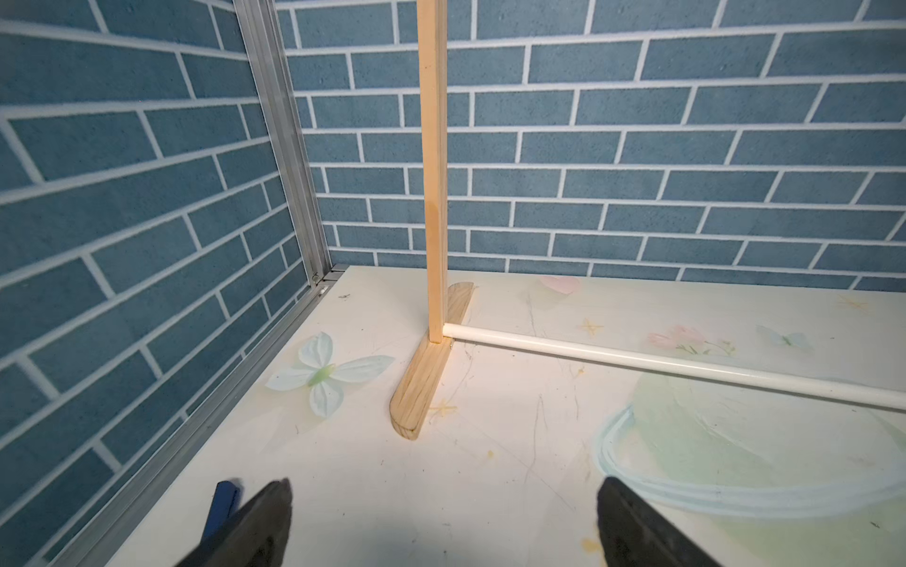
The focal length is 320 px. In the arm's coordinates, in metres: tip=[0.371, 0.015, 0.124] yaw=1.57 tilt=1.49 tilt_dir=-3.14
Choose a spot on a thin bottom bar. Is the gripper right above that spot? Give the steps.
Thin bottom bar: pixel (753, 379)
Going straight down, the gripper lands: below the picture
Error right in the picture ≈ 0.276 m
Error up in the picture ≈ 0.152 m
Picture right, in the arm's axes = (cos(yaw), sin(yaw)) = (cos(1.57), sin(1.57)) = (0.001, 1.000)
Picture up, in the arm's axes = (-sin(yaw), cos(yaw)) = (-1.000, 0.001)
Move = error right × picture right + error up × picture up = 0.276 × (0.001, 1.000) + 0.152 × (-1.000, 0.001) = (-0.152, 0.276) m
Goal = tip + move = (0.371, 0.015) + (-0.152, 0.276) = (0.219, 0.291) m
Distance to move = √((-0.152)² + 0.276²) = 0.315 m
Lined up (within 0.02 m)? 0.315 ≥ 0.02, so no
